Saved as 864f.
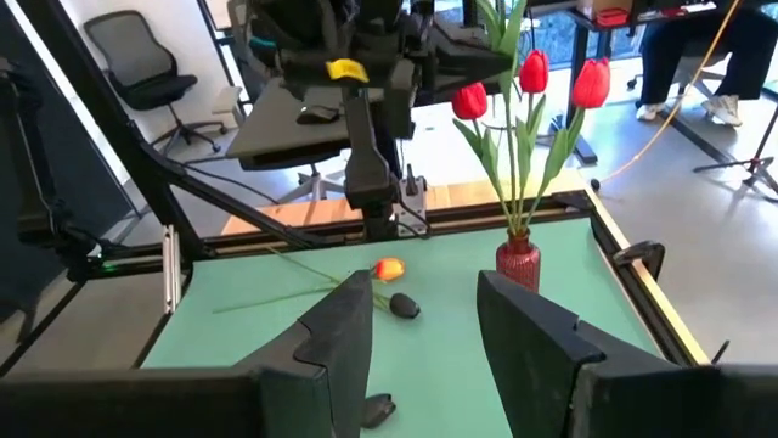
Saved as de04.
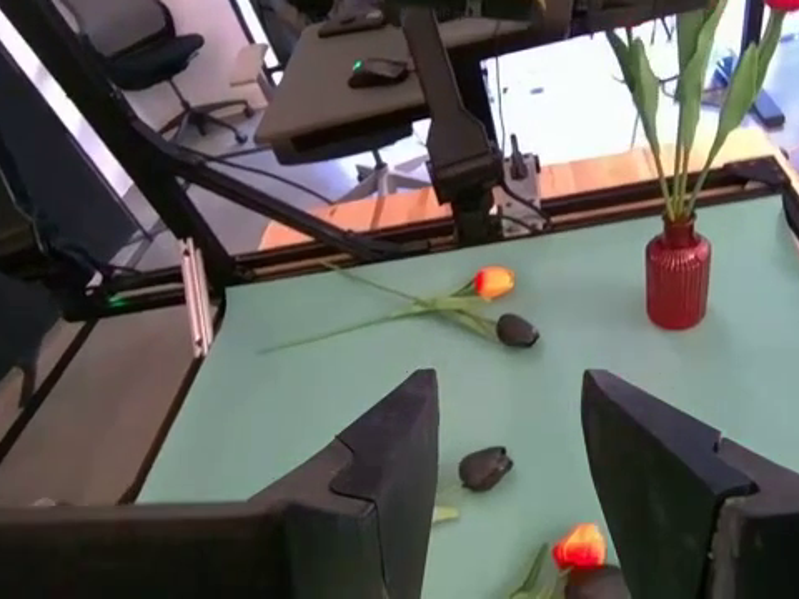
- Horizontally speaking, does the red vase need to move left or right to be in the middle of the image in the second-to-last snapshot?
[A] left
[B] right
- [A]
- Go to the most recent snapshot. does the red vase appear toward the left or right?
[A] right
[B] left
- [A]
